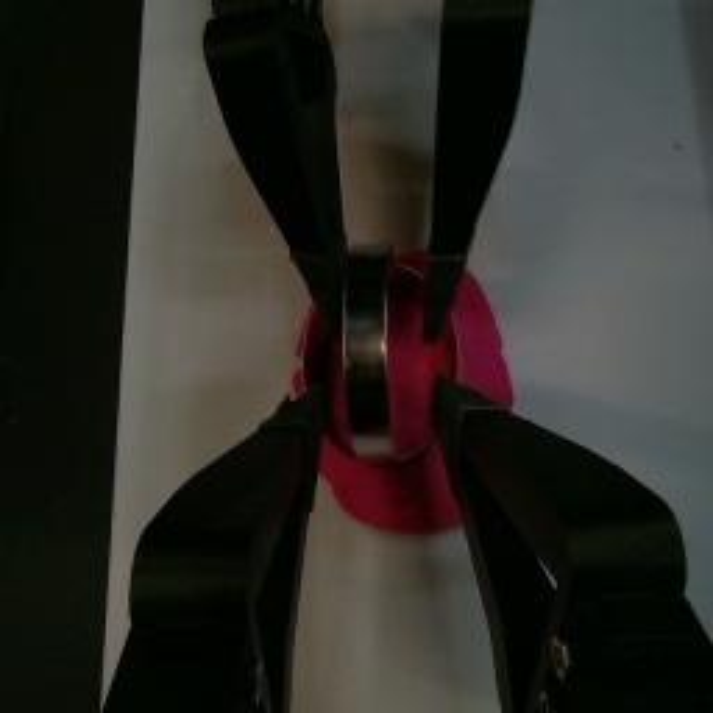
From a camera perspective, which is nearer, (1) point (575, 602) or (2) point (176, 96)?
(1) point (575, 602)

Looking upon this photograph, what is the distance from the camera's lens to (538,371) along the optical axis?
17.3 cm

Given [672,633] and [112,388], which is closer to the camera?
[672,633]

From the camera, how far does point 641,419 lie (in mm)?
166

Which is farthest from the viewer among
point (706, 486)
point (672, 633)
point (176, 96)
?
point (176, 96)

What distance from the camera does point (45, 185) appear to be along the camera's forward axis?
0.705 feet

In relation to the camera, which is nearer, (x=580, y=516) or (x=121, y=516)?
(x=580, y=516)

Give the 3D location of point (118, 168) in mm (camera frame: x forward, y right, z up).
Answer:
(210, -116, 69)

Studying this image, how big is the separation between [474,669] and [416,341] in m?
0.096

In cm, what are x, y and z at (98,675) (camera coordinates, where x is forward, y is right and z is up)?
(18.3, -10.9, -10.1)

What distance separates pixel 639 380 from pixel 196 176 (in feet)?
0.658

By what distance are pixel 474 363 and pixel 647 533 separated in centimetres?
9.9

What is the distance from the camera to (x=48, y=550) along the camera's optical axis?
0.632 ft

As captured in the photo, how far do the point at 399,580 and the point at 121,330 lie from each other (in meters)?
0.149

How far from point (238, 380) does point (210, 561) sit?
0.122 meters

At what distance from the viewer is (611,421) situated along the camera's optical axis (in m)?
0.167

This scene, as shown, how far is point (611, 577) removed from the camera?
7.1 cm

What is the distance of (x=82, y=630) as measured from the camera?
0.612ft

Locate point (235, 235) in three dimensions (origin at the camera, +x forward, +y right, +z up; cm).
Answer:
(19.7, -5.5, 4.1)

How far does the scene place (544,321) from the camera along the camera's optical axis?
0.572ft

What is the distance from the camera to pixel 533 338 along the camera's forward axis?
0.572 ft

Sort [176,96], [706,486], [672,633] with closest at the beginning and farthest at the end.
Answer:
[672,633]
[706,486]
[176,96]
